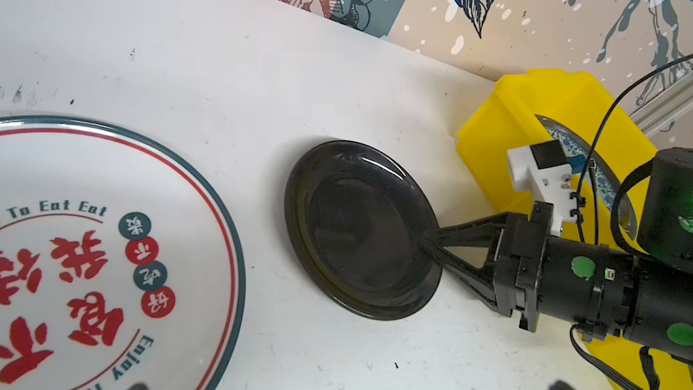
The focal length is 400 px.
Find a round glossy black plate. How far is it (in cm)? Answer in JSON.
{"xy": [358, 209], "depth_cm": 35.1}
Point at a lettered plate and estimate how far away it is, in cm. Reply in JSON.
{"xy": [14, 270], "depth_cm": 21.1}
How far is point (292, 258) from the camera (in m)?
0.30
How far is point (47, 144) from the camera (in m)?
0.24
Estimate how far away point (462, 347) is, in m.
0.33
